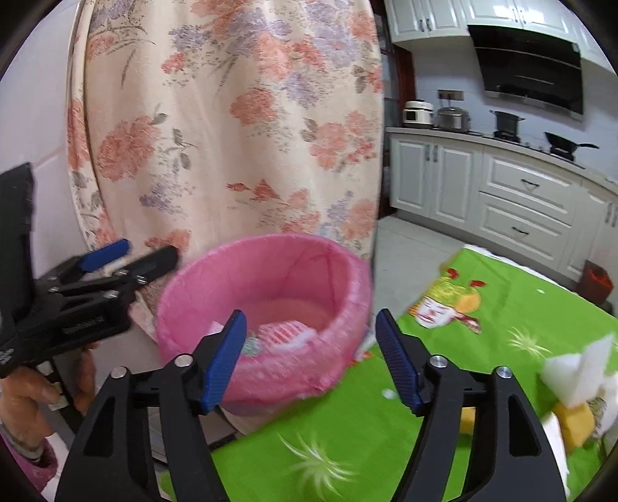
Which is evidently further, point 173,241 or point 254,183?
point 254,183

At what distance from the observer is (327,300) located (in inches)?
14.14

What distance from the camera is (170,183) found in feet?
0.997

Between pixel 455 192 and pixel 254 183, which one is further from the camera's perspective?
pixel 455 192

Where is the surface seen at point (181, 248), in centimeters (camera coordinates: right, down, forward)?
(-20.7, -1.1, 34.2)

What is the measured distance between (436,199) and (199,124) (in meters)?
1.707

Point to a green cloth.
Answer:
(514,309)

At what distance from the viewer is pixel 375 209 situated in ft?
2.079

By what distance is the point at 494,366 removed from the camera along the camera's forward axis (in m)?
0.185

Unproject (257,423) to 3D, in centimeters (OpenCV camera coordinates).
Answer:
(-5.1, 16.3, 18.5)

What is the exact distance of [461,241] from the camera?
155.6 cm

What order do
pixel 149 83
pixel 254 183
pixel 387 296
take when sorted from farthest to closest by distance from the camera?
pixel 387 296 → pixel 254 183 → pixel 149 83

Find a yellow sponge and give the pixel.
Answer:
(576,421)

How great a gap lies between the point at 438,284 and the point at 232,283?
321 mm

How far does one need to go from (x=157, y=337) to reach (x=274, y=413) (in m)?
0.137

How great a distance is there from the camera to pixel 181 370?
67 mm

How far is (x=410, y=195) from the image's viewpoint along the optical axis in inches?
69.81

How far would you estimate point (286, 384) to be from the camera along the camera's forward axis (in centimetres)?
16.4

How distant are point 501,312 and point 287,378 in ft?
0.975
